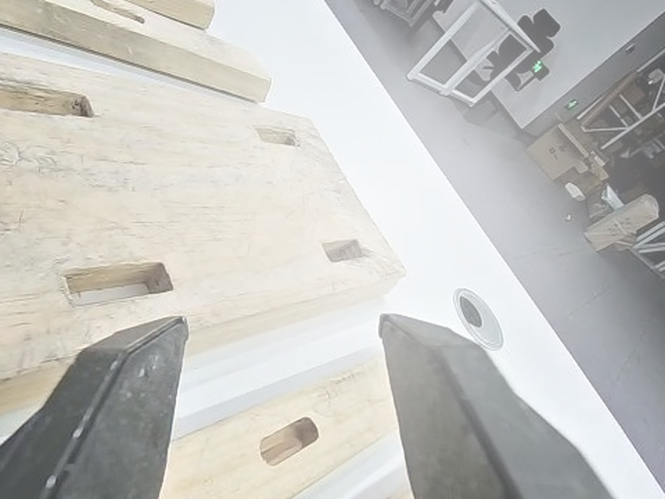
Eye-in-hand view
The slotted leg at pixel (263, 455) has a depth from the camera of 15.0cm.
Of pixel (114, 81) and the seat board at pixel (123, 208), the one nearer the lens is the seat board at pixel (123, 208).
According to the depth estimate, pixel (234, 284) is 17.6cm from the camera.
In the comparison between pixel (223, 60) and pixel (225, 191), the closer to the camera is pixel (225, 191).
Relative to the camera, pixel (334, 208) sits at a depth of 26.5cm.
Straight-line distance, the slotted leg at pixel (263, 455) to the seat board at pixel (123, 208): 11.1cm.
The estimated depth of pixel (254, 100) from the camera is 33.0cm.
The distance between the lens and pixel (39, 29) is 21.6cm.
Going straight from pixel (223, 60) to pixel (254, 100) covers 4.1cm.
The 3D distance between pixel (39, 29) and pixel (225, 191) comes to 12.9cm.
